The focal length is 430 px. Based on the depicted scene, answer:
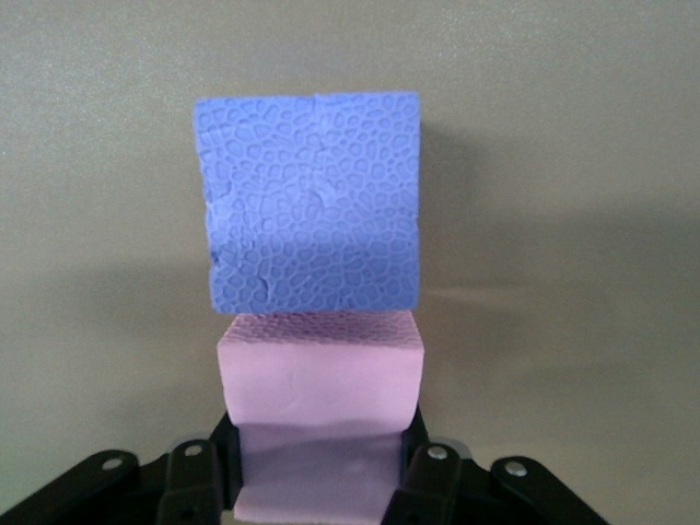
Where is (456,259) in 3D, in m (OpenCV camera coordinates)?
(0.042, -0.003, 0.172)

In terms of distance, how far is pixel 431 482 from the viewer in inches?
3.88

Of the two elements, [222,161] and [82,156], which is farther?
[82,156]

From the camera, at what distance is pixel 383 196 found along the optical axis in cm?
10.9

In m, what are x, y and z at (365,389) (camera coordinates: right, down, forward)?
(0.004, 0.035, 0.120)

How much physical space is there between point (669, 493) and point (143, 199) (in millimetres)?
266

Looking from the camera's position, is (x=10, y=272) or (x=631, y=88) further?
(x=10, y=272)

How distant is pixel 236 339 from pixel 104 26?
0.132 m

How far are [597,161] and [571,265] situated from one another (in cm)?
4.1

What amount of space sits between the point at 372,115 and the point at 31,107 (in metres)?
0.146

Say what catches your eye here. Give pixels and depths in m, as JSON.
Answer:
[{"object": "pink block", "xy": [319, 376], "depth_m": 0.119}]

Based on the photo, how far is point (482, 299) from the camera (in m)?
0.176

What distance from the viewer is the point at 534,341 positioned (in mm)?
179

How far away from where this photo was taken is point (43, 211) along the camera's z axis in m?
0.174

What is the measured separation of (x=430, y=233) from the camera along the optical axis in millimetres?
170

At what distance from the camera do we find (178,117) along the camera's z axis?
0.163 metres

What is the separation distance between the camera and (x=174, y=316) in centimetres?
18.3
